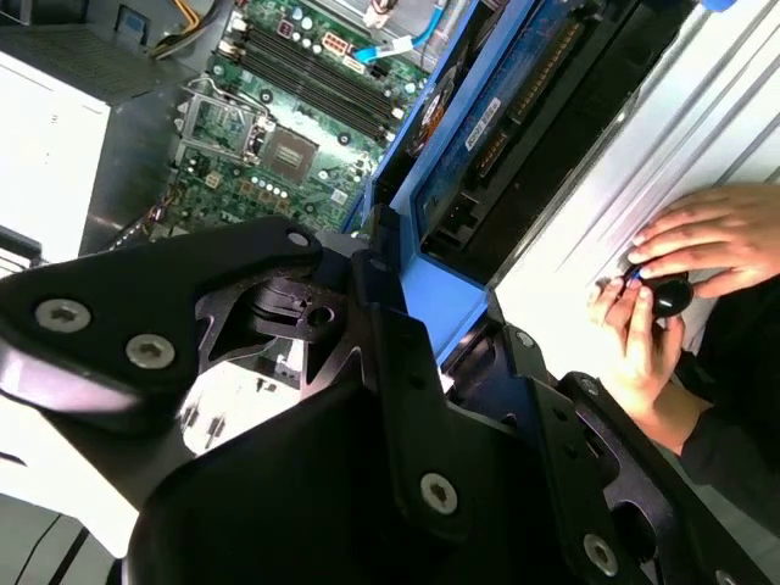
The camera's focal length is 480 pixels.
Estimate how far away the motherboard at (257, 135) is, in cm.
40.3
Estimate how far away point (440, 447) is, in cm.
7.3
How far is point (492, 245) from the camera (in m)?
0.138
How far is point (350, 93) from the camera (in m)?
0.405
